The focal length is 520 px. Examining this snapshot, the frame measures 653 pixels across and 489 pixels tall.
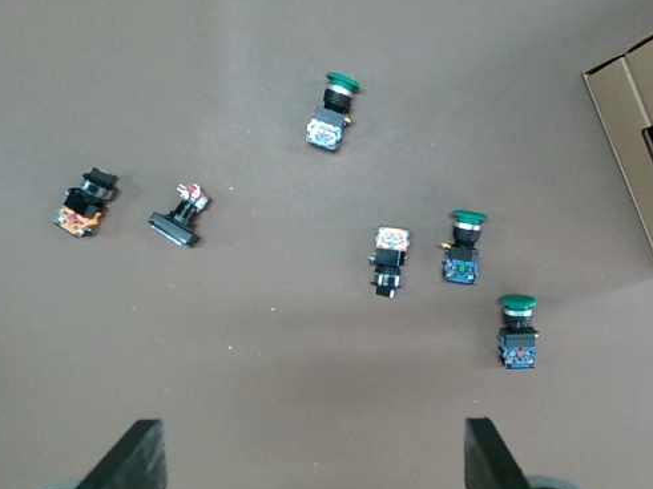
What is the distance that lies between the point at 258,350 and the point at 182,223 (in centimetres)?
16.7

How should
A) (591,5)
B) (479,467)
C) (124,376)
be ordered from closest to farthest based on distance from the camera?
(479,467)
(591,5)
(124,376)

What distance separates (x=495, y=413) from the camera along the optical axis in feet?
1.90

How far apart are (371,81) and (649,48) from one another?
10.44 inches

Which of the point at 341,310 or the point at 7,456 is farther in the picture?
the point at 7,456

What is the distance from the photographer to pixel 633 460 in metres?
0.57

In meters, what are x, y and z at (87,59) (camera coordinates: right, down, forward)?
(-0.268, -0.208, 0.588)

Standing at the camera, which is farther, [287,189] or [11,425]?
[11,425]

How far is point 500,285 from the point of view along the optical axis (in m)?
0.57

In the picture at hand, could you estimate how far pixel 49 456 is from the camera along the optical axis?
0.63 meters

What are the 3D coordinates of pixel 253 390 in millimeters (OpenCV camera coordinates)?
(-85, 170, 600)

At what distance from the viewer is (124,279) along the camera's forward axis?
1.978ft

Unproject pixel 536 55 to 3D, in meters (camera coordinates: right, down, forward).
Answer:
(0.228, -0.205, 0.548)

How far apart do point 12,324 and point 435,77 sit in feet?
1.85

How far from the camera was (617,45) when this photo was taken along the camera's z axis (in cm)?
54.0

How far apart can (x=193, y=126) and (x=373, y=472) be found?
44.8 centimetres

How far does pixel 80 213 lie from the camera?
1.887 ft

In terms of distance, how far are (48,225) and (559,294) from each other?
58.8 centimetres

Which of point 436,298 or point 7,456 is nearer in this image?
point 436,298

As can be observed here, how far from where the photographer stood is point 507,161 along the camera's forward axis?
1.832 feet

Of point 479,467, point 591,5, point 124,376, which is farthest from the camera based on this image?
point 124,376

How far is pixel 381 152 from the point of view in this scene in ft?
1.87

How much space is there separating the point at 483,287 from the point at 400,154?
17.5cm
